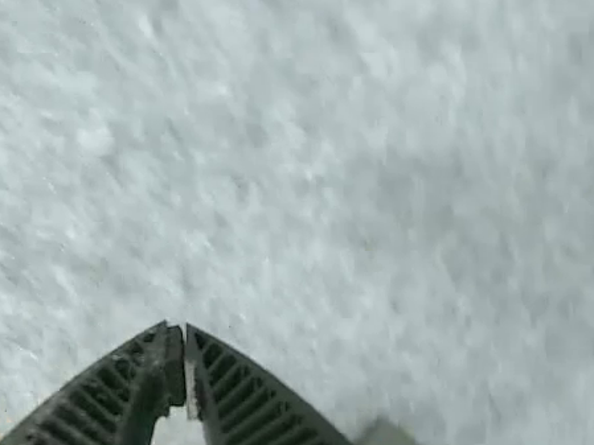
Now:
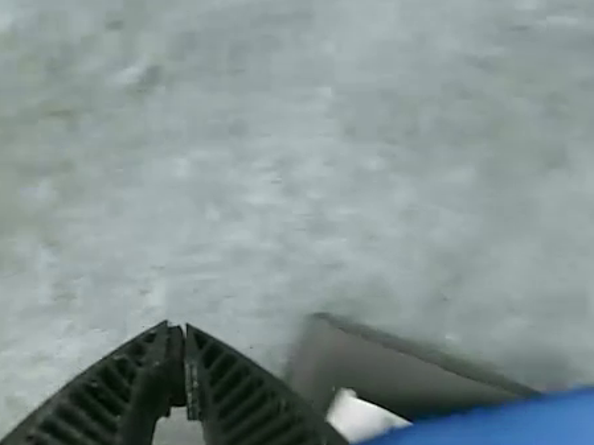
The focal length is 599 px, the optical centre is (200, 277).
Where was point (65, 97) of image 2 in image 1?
[250, 171]
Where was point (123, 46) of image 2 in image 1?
[314, 149]
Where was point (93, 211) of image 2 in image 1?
[231, 272]
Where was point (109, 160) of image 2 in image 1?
[263, 234]
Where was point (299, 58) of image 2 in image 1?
[445, 206]
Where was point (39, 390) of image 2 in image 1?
hidden
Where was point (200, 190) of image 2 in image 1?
[326, 283]
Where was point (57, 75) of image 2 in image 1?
[251, 152]
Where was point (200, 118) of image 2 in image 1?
[350, 225]
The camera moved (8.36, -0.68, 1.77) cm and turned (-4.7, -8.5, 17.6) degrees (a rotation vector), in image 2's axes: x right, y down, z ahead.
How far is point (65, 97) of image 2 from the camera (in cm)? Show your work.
Match in image 1: (250, 171)
Lens distortion: small
Corrected for the turn = (250, 171) rotated by (4.7, 8.5, -17.6) degrees = (298, 93)
Disparity in x = 298 − 65 = 233 px
Pixels from centre = 298 − 200 = 98 px
Depth = (focal length × move right − pixels from centre × move ahead) / disparity = (599 × 8.36 − 98 × 1.77) / 233 = (5007.64 − 173.46) / 233 = 4834.18 / 233 = 20.7 cm
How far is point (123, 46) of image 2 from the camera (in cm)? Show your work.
Match in image 1: (314, 149)
Lens distortion: small
Corrected for the turn = (314, 149) rotated by (4.7, 8.5, -17.6) degrees = (357, 47)
Disparity in x = 357 − 123 = 234 px
Pixels from centre = 357 − 200 = 157 px
Depth = (focal length × move right − pixels from centre × move ahead) / disparity = (599 × 8.36 − 157 × 1.77) / 234 = (5007.64 − 277.89) / 234 = 4729.75 / 234 = 20.2 cm
